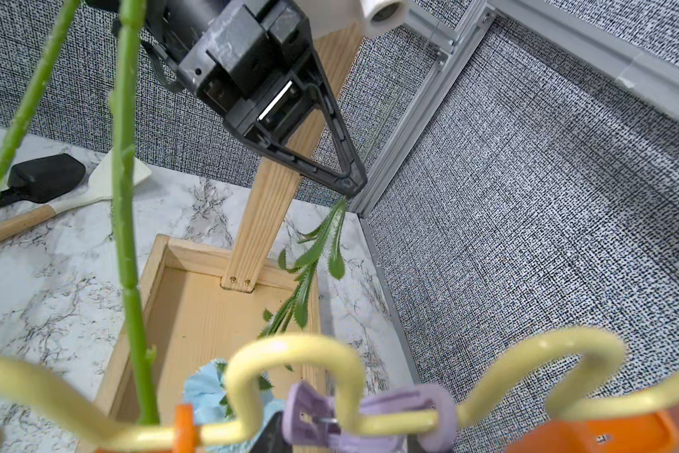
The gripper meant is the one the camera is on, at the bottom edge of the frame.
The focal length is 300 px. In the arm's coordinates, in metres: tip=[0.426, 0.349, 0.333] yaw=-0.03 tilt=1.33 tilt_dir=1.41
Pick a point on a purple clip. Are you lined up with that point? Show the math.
Purple clip: at (385, 444)
Going straight down, the gripper lands at: (350, 429)
Gap right in the picture ≈ 0.006 m
Gap up in the picture ≈ -0.005 m
Picture right, in the arm's axes = (cos(yaw), sin(yaw)) = (cos(-0.03), sin(-0.03)) = (1.000, -0.030)
Picture up, in the arm's axes = (-sin(yaw), cos(yaw)) = (0.030, 1.000)
Move = gap right × picture right + gap up × picture up = 0.006 × (1.000, -0.030) + (-0.005) × (0.030, 1.000) = (0.006, -0.005) m
Goal = tip + move = (0.426, 0.349) + (0.006, -0.005) = (0.432, 0.344) m
Length of the move = √(0.006² + (-0.005)²) = 0.008 m
Lined up (within 0.02 m)? 0.008 < 0.02, so yes
